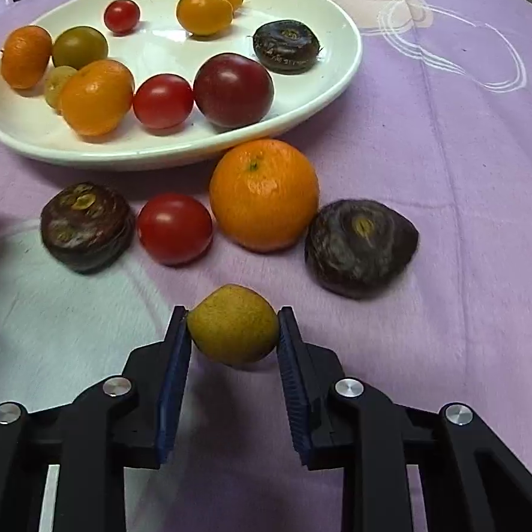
Could you estimate how far the red tomato at (173, 225) is from the camera, in cm? Round it.
Answer:
14 cm
Would the red tomato at (173, 225) go between two walls 5 cm apart?
Answer:
yes
whats closer to the camera the dark brown fruit at (360, 245) or the white oval plate at (23, 123)
Answer:
the dark brown fruit
What is the true 3D distance from the dark brown fruit at (360, 245) to the white oval plate at (23, 123), in cm? Round it.
Answer:
20 cm
